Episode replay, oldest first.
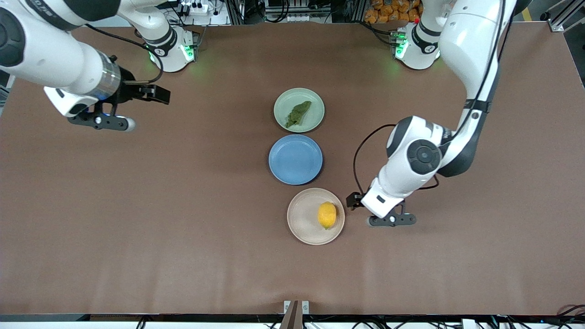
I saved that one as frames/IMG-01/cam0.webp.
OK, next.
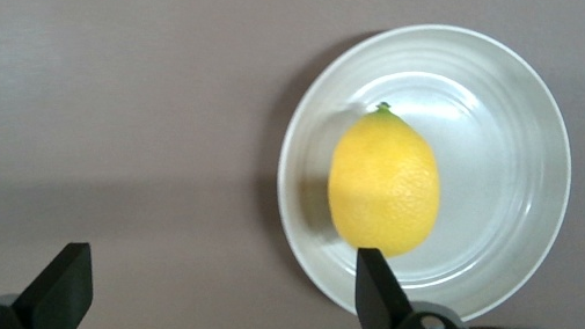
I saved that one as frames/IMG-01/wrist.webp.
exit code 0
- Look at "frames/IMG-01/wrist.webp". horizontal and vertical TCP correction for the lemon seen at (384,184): 8.2 cm to the right, 0.9 cm up
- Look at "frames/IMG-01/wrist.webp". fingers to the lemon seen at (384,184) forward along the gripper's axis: 8.2 cm
